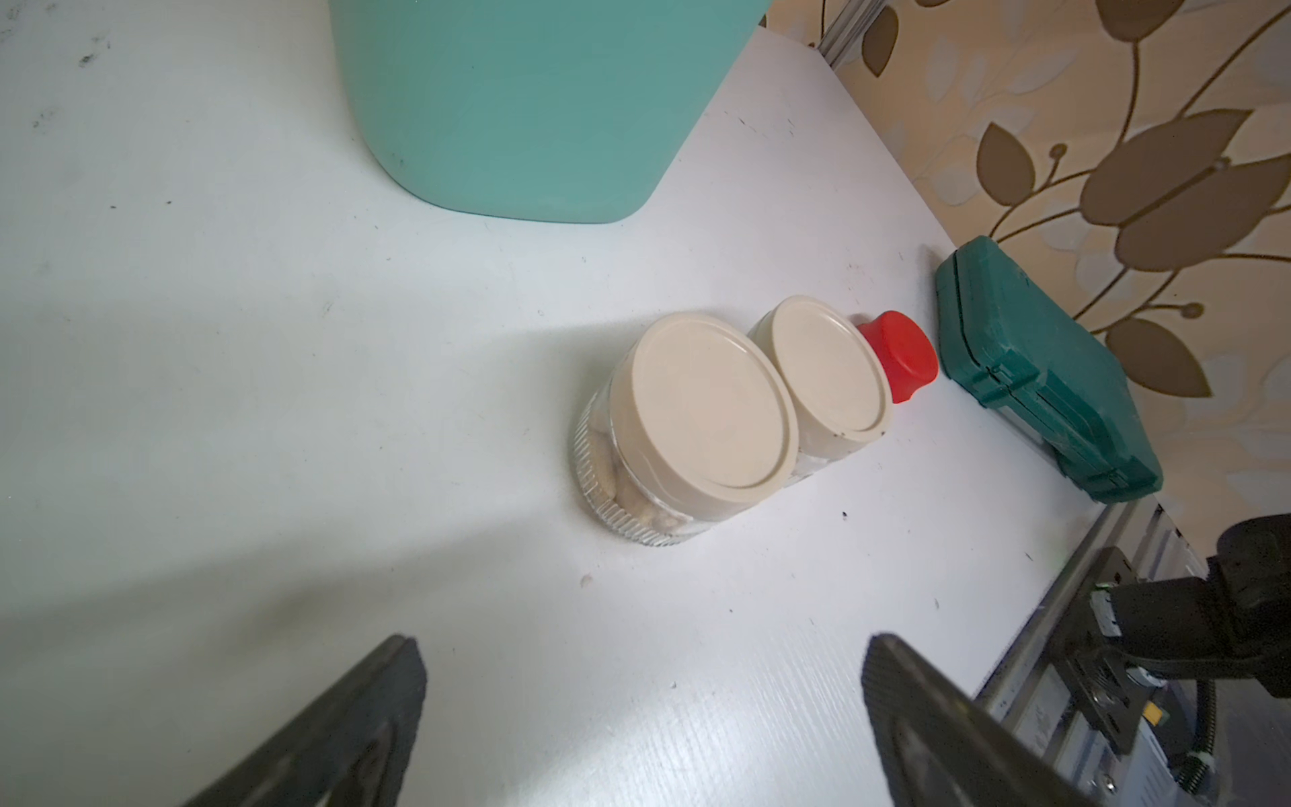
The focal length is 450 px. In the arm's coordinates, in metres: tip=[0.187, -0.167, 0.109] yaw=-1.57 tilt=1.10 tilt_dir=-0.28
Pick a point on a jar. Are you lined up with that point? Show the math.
Jar: pixel (688, 427)
Going straight down, the gripper lands at: (521, 679)
Error right in the image ≈ 0.033 m
Error up in the image ≈ 0.074 m
Image right, in the arm's axes = (cos(yaw), sin(yaw)) = (cos(-1.57), sin(-1.57)) = (0.001, -1.000)
Image up, in the arm's axes = (-sin(yaw), cos(yaw)) = (1.000, 0.001)
Move = error right · image right + error up · image up = 0.033 · (0.001, -1.000) + 0.074 · (1.000, 0.001) = (0.074, -0.033) m
New position = tip + move = (0.187, -0.167) + (0.074, -0.033) = (0.261, -0.200) m
Length of the move = √(0.074² + (-0.033)²) = 0.081 m
Lined up (within 0.02 m)? 0.081 ≥ 0.02, so no
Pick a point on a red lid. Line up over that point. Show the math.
Red lid: pixel (908, 357)
Going straight down, the gripper lands at: (521, 679)
Error right in the image ≈ 0.267 m
Error up in the image ≈ 0.208 m
Image right, in the arm's axes = (cos(yaw), sin(yaw)) = (cos(-1.57), sin(-1.57)) = (0.001, -1.000)
Image up, in the arm's axes = (-sin(yaw), cos(yaw)) = (1.000, 0.001)
Move = error right · image right + error up · image up = 0.267 · (0.001, -1.000) + 0.208 · (1.000, 0.001) = (0.208, -0.267) m
New position = tip + move = (0.187, -0.167) + (0.208, -0.267) = (0.395, -0.434) m
Length of the move = √(0.208² + (-0.267)²) = 0.338 m
Lined up already (within 0.02 m)? 0.338 ≥ 0.02, so no
